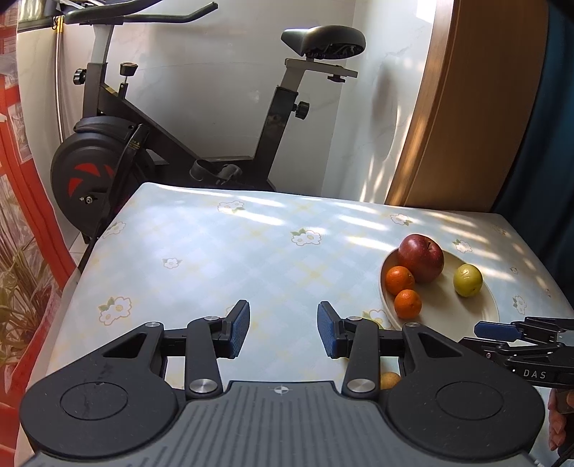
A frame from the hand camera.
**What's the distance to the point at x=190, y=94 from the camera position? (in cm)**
About 86.6 centimetres.

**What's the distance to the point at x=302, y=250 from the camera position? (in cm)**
About 37.3 centimetres.

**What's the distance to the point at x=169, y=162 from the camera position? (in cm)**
About 74.8 centimetres.

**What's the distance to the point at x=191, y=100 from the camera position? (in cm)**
About 88.3 centimetres.

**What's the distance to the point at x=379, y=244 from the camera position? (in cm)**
About 40.3 centimetres.

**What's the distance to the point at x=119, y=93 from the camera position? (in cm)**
About 58.2 centimetres.

